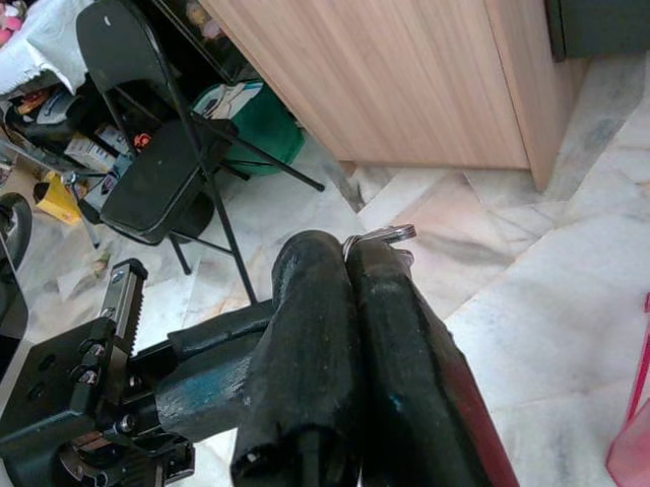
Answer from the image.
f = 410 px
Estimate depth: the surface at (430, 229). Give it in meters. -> Around 1.053 m.
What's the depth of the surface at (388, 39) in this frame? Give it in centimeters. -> Roughly 72.6 cm.
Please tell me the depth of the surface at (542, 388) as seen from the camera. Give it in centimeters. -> 75.0 cm, roughly.
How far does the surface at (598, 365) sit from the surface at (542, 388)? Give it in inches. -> 4.0 in
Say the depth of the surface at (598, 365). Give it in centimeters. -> Around 72.1 cm.
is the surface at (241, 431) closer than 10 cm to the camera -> yes
